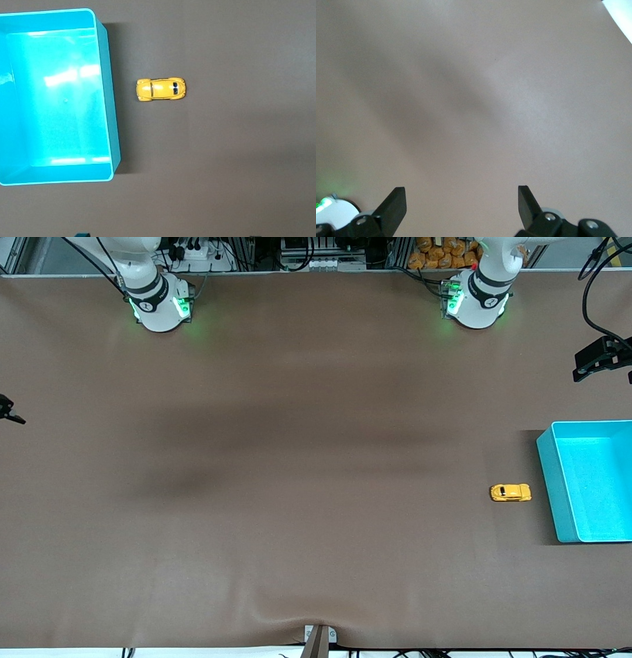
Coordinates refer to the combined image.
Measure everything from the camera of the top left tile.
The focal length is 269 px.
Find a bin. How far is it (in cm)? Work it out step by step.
Position in the image: (110, 99)
Opposite edges: (33, 12), (51, 183)
Span in the image = √((51 − 33)² + (183 − 12)²) = 172 px
Physical span ≈ 32.2 cm
Depth = focal length × physical span ÷ span in the image = 269 × 32.2 ÷ 172 = 50.4 cm
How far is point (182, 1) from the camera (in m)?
0.554
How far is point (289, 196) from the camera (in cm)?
65.0
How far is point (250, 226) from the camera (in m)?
0.668
